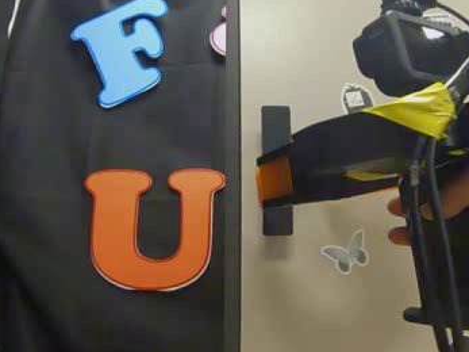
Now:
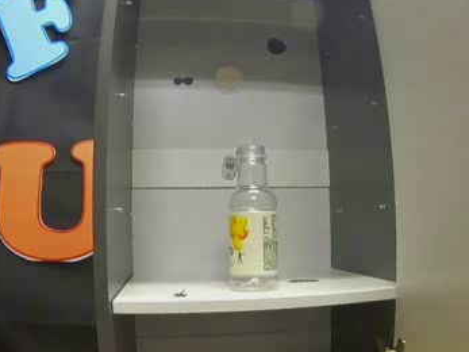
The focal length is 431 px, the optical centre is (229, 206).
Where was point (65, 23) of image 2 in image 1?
[156, 49]
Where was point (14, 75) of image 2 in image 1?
[105, 101]
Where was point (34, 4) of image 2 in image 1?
[123, 29]
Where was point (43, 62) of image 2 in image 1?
[136, 89]
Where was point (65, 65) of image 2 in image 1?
[159, 92]
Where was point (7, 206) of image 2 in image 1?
[101, 234]
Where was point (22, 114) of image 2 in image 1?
[116, 141]
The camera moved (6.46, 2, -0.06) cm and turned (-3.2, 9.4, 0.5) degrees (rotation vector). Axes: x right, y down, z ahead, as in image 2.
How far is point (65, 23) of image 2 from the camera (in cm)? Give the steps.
Match in image 1: (156, 49)
Lens distortion: too large to triangulate
Estimated depth ≈ 93.4 cm
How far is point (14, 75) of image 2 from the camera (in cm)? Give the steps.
Match in image 1: (105, 101)
Lens distortion: too large to triangulate
Estimated depth ≈ 90.4 cm
